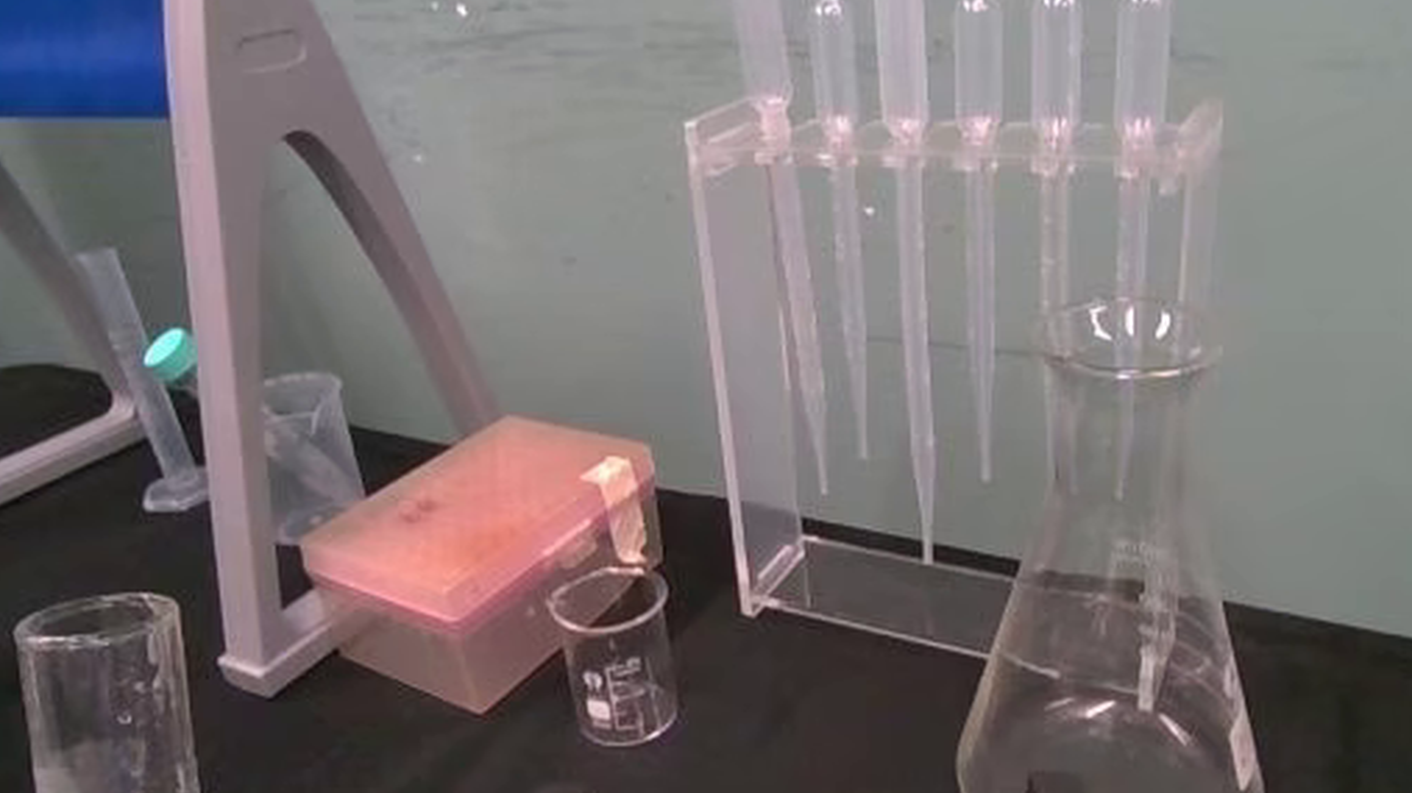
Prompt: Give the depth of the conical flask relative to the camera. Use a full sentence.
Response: In camera coordinates, the conical flask has a depth of 12 in.

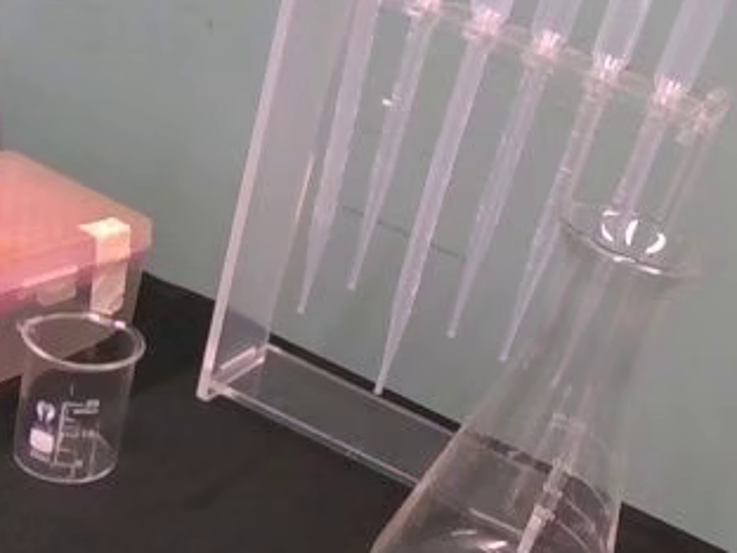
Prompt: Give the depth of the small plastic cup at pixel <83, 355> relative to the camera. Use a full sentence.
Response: In camera coordinates, the small plastic cup at pixel <83, 355> has a depth of 13 in.

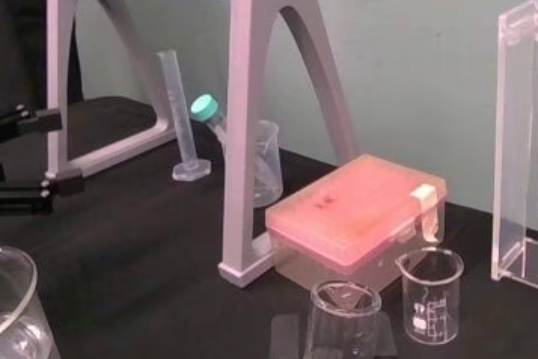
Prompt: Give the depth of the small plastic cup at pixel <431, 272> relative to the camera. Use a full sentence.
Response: In camera coordinates, the small plastic cup at pixel <431, 272> has a depth of 15 in.

